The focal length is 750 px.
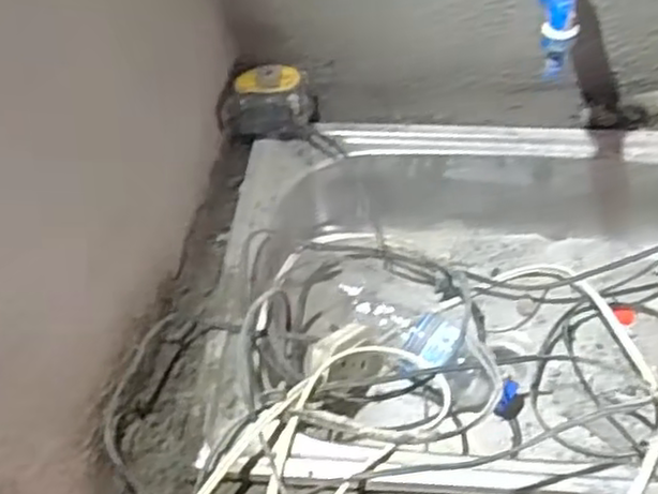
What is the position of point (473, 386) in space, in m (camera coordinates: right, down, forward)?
(0.145, 0.140, 0.730)

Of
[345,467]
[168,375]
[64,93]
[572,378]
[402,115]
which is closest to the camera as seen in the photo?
[64,93]

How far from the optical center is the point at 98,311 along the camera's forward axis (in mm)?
529

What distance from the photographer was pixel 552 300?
0.786 metres

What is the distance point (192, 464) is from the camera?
22.40 inches

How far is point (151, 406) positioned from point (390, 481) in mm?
203

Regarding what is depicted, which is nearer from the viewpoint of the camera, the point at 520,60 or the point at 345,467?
the point at 345,467

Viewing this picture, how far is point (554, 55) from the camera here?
1.953 ft

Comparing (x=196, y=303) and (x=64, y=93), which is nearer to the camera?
(x=64, y=93)

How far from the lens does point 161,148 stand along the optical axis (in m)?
0.650

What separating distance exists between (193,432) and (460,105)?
435mm

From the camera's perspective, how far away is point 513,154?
77.4 cm

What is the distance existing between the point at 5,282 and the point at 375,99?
0.489 meters

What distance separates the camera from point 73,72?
49.1cm

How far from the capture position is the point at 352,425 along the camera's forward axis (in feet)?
1.885

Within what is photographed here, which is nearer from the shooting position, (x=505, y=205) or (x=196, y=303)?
(x=196, y=303)

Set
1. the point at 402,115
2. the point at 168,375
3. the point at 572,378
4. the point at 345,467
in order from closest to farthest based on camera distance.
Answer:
the point at 345,467
the point at 168,375
the point at 572,378
the point at 402,115

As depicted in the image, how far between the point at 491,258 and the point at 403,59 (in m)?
0.234

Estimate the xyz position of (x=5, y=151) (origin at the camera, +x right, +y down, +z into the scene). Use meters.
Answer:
(-0.175, -0.049, 0.433)

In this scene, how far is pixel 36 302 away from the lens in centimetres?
45.8

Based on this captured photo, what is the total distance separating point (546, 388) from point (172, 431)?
1.214 feet

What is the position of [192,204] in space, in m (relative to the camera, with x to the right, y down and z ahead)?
(-0.126, -0.037, 0.723)
